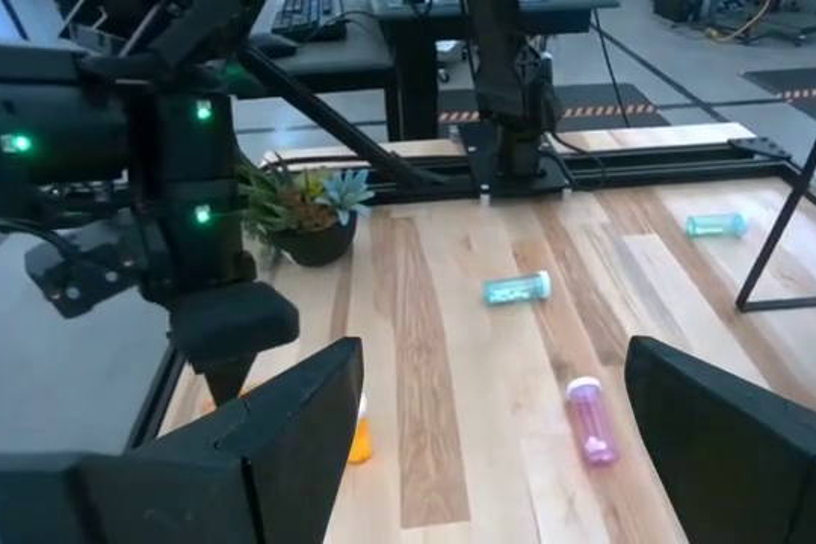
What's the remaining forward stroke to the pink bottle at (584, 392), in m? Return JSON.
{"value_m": 0.230}
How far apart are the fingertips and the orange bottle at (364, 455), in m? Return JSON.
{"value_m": 0.281}
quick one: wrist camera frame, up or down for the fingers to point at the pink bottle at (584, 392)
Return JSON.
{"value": "down"}
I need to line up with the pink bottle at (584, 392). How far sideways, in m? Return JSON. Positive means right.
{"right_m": 0.093}
